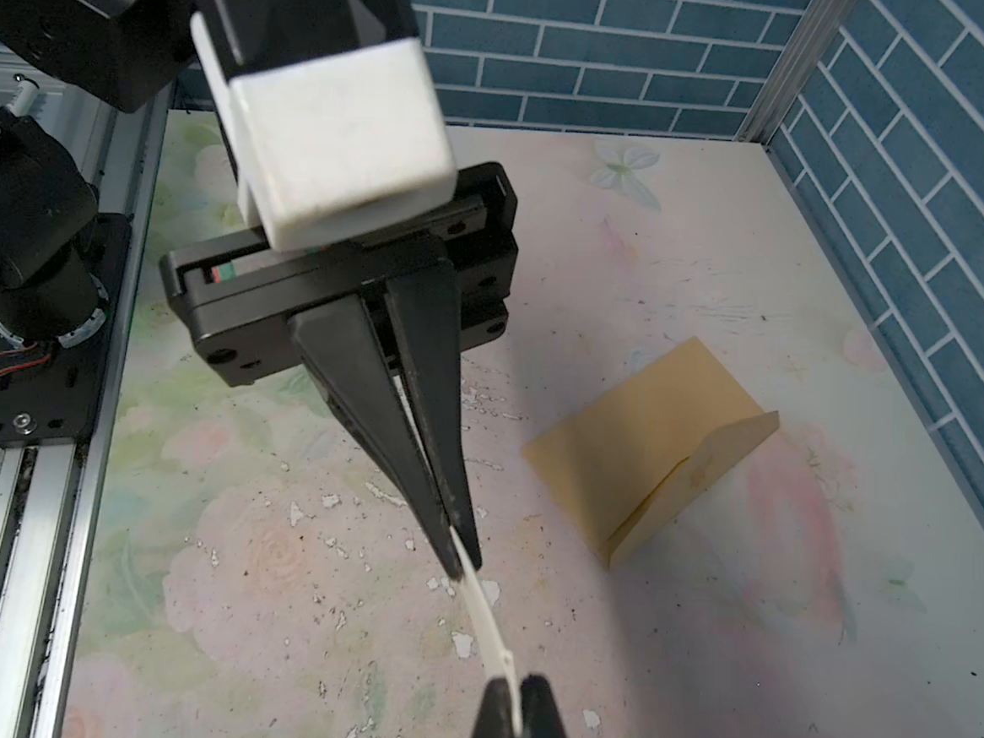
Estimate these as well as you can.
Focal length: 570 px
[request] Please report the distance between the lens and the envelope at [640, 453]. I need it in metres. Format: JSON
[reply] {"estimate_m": 0.483}
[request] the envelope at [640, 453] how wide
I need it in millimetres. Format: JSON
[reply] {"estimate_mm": 110}
